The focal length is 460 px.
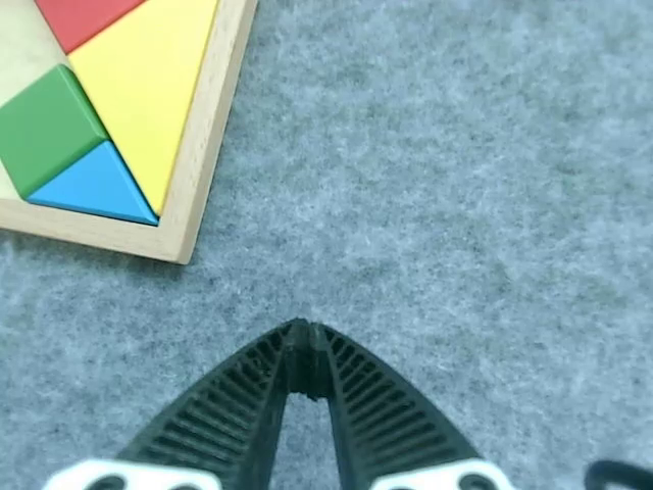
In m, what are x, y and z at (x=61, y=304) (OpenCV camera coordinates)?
(-0.092, 0.020, 0.154)

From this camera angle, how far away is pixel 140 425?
14.3 cm

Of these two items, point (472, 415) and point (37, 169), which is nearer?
point (472, 415)

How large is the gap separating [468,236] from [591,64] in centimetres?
6.5

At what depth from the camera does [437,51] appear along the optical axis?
0.492ft

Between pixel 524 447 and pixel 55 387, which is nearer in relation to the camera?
pixel 524 447

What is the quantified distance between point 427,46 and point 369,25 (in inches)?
0.82

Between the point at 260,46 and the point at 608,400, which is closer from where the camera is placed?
the point at 608,400

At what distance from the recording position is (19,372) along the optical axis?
151mm

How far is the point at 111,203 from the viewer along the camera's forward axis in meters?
0.146

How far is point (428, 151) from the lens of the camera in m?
0.145

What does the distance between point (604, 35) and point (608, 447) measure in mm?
122

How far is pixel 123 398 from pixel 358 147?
109 mm

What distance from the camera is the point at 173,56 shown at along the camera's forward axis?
0.152 m

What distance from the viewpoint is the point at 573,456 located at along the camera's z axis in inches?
4.94

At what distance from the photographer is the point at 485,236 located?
0.138 m

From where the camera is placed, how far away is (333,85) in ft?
0.502

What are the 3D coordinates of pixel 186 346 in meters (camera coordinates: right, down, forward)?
(-0.048, 0.032, 0.145)

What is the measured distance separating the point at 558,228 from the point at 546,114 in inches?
1.39

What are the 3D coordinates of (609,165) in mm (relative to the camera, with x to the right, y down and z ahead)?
(80, -24, 136)

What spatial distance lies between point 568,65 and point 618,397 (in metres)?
0.099
